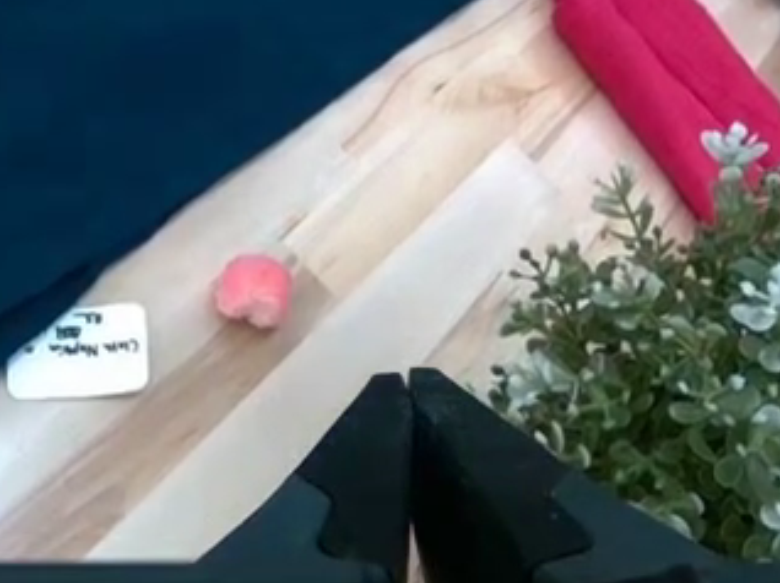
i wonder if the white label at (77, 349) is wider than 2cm Yes.
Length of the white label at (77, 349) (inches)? I'd guess 1.9in.
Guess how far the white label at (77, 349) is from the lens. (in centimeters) Its depth is about 29.4cm.
